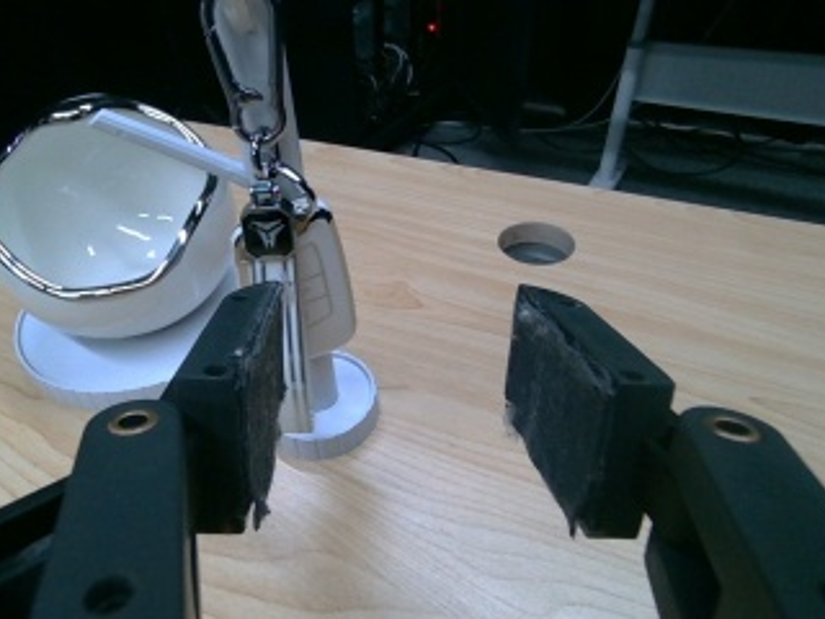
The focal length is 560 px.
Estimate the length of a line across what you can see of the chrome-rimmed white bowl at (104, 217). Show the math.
Actual size ~ 12.8 cm
Edge pixels: (35, 125), (181, 315)
Size in the image = sqrt((181 - 35)**2 + (315 - 125)**2) = 240 px
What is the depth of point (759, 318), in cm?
30.8
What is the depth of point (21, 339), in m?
0.335
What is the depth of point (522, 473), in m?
0.252
